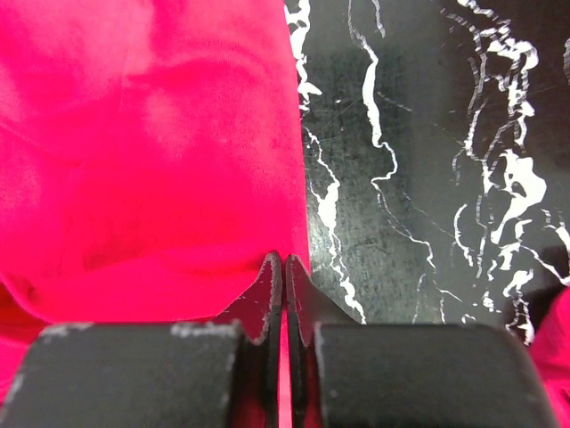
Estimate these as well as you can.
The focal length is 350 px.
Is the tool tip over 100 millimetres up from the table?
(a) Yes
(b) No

b

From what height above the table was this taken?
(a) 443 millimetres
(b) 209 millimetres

b

